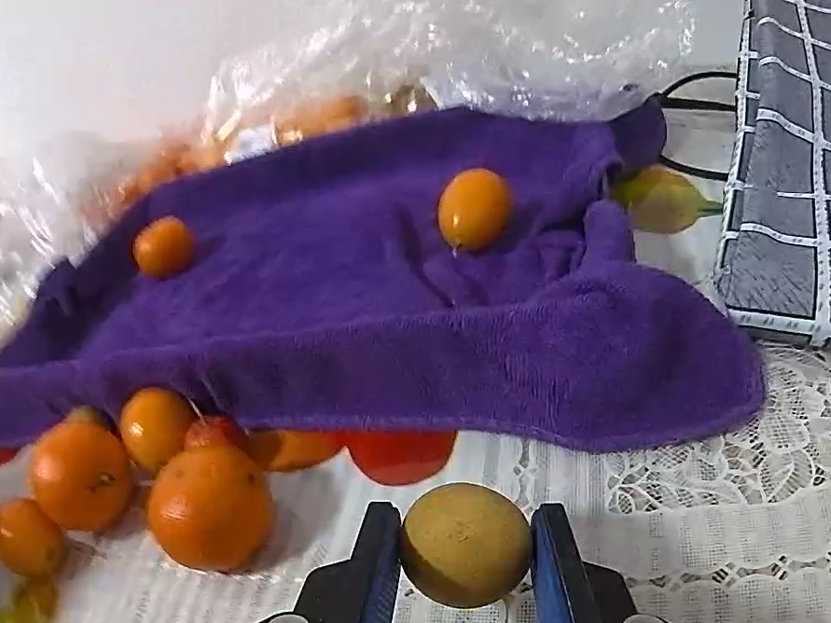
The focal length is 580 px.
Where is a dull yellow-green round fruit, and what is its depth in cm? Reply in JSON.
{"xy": [466, 545], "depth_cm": 10.4}
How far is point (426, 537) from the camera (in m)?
0.107
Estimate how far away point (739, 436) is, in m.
0.152
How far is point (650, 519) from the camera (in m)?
0.142
